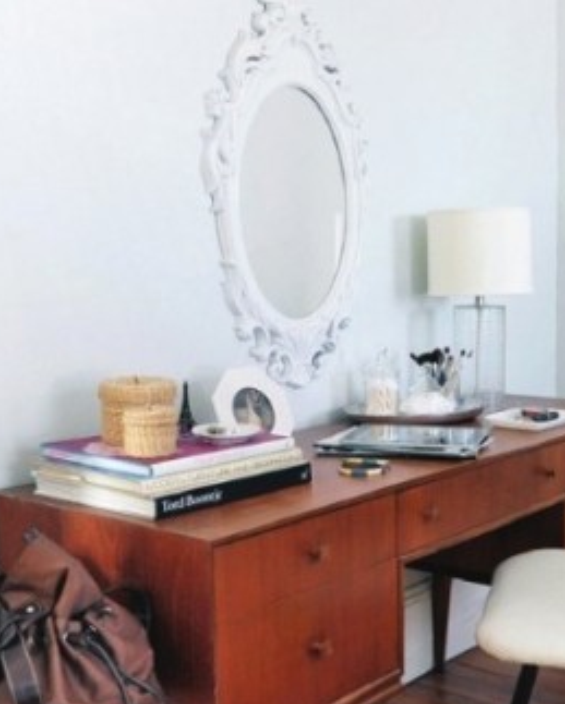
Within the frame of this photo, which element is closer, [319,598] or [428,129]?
[319,598]

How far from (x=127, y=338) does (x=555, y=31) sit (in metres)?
1.78

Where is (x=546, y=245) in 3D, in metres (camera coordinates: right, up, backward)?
(0.74, 0.30, -3.22)

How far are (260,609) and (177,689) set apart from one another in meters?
0.16

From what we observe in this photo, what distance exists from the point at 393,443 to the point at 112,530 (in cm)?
63

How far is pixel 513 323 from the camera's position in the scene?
10.1 feet

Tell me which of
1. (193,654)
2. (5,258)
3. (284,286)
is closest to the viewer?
(193,654)

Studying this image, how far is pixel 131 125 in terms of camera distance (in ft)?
6.69

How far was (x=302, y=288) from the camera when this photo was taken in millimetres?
2410

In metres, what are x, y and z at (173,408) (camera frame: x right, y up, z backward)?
(-0.17, -0.09, -1.76)

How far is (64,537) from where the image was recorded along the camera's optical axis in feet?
5.65

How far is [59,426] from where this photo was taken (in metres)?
1.95

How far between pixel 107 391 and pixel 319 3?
1.07 meters

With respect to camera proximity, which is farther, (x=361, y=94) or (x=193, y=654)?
(x=361, y=94)

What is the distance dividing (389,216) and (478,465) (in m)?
0.83

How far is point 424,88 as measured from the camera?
2.74 metres

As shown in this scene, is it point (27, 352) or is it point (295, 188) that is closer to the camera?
point (27, 352)

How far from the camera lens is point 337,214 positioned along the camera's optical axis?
2491 millimetres

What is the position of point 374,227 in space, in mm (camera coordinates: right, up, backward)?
(208, 281, -2610)

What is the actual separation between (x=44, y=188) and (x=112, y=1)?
0.36 m

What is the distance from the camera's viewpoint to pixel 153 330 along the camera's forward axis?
6.87 feet

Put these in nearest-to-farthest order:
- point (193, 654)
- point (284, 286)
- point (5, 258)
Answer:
1. point (193, 654)
2. point (5, 258)
3. point (284, 286)

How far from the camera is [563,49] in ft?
10.5
